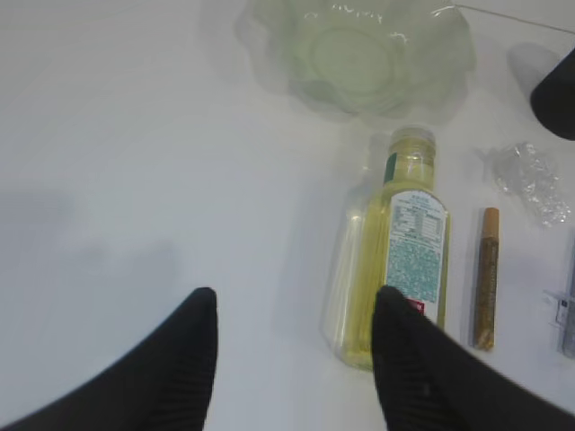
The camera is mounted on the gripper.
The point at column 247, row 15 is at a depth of 0.47 meters.
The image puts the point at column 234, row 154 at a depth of 0.39 meters.
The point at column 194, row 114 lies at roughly 0.40 meters from the camera.
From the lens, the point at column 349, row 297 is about 0.35 meters away.
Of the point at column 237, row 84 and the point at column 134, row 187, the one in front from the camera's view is the point at column 134, row 187.
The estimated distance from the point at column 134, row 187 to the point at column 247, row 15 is 0.23 meters.
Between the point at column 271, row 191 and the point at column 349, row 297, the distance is 0.11 meters.
